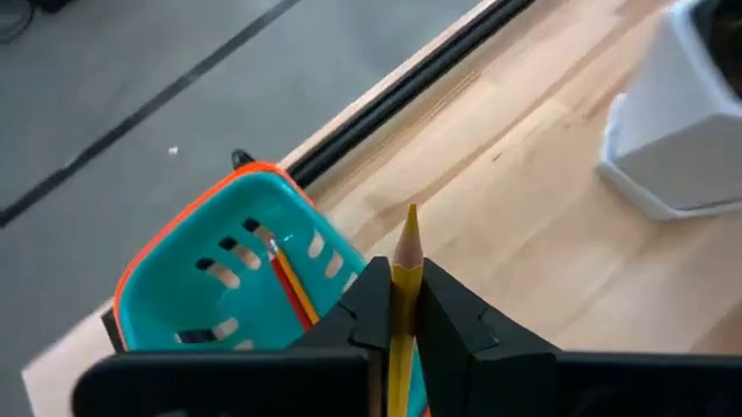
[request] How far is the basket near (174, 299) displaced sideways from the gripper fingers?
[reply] left: 178 millimeters
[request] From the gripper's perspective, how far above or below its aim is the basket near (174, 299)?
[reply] down: 121 millimeters
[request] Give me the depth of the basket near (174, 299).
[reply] 314 millimeters
